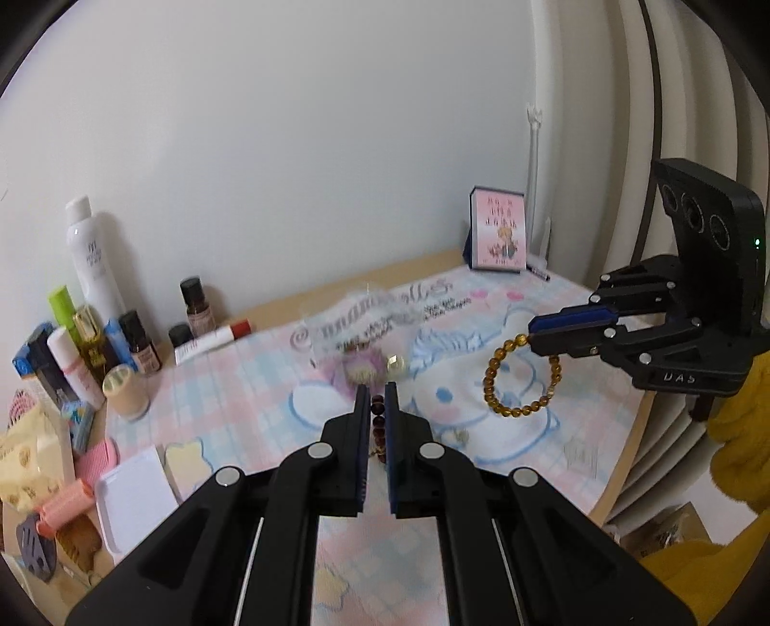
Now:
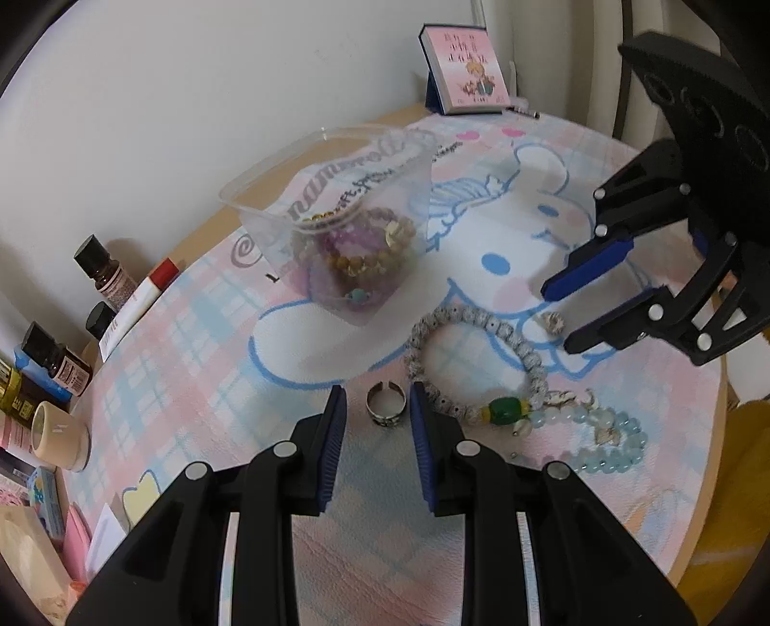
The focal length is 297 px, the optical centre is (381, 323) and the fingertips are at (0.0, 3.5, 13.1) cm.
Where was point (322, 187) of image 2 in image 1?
[361, 313]
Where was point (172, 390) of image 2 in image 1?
[230, 400]
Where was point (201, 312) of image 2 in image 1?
[261, 364]
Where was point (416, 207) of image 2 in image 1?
[412, 347]
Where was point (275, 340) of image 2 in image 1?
[306, 400]
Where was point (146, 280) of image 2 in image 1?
[227, 327]
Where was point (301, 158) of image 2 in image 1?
[354, 283]
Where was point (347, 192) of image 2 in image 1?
[375, 324]
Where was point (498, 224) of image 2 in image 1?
[458, 371]
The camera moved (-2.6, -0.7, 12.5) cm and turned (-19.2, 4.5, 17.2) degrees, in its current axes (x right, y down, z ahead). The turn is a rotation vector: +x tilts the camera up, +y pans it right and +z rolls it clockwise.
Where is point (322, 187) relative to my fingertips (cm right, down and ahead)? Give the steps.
In image 1: (361, 313)
Lens distortion: too large to triangulate
Depth by eye: about 23.8 cm
Right of the camera: about -5.2 cm
Down from the camera: about -12.0 cm
Offset = (right, down, depth) - fingertips = (-5.2, -12.0, 23.8) - (0.0, 3.5, 13.1) = (-5.2, -15.5, 10.7) cm
Is that point where the fingertips would close? no
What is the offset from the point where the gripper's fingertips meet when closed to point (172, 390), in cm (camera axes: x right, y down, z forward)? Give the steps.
In image 1: (230, 400)
Lens distortion: too large to triangulate
Depth by eye: about 14.9 cm
Right of the camera: about -13.1 cm
Down from the camera: about 4.2 cm
Offset = (right, down, depth) - fingertips = (-13.1, 4.2, 14.9) - (0.0, 3.5, 13.1) = (-13.1, 0.7, 1.8) cm
Is that point where the fingertips would close? no
